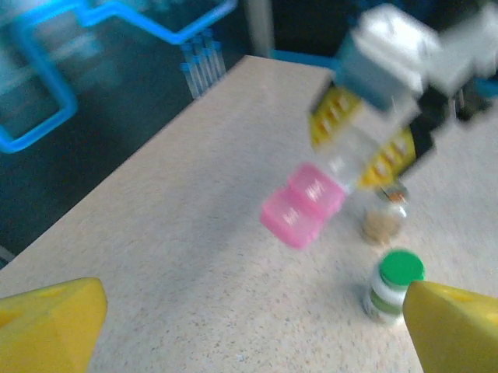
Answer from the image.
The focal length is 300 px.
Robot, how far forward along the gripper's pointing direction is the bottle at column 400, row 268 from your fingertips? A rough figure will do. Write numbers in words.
Sixteen centimetres.
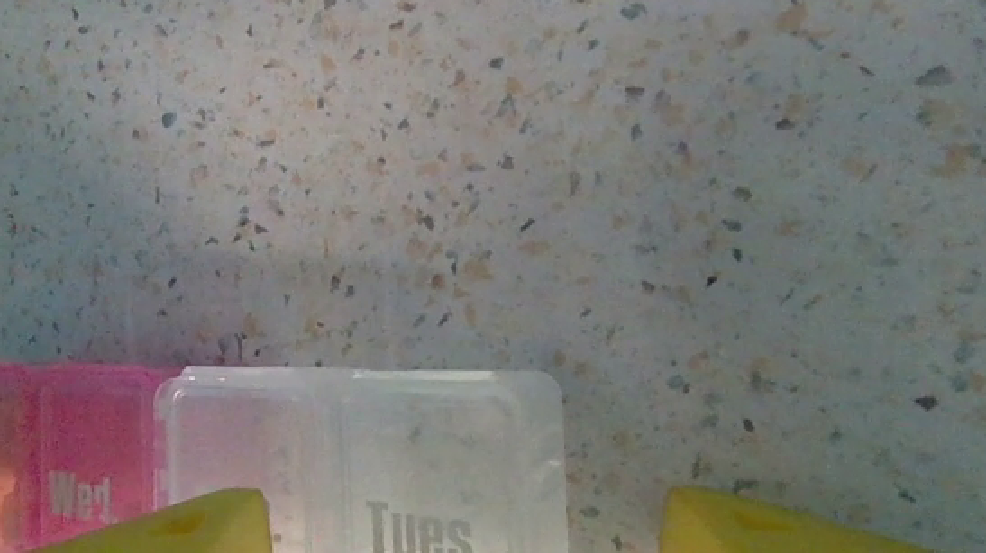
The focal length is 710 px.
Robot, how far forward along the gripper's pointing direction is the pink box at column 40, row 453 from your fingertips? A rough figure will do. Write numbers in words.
Two centimetres.
